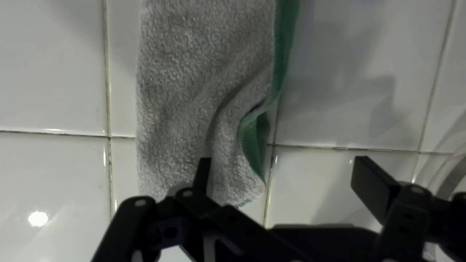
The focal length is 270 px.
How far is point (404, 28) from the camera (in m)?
0.176
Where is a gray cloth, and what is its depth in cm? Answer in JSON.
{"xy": [206, 55], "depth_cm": 16.9}
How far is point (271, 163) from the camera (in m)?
0.191
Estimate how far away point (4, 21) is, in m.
0.154
